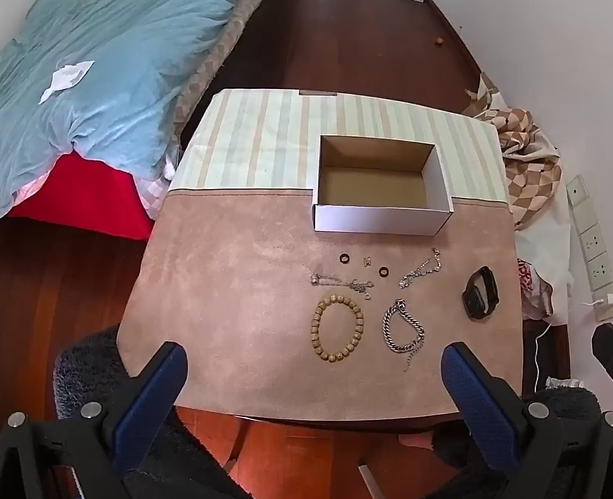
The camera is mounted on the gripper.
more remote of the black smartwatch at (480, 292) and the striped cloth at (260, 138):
striped cloth
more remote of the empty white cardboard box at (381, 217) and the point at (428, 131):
point at (428, 131)
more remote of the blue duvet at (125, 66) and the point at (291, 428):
point at (291, 428)
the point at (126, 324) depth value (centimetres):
38
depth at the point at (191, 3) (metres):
0.57
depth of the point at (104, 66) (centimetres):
41
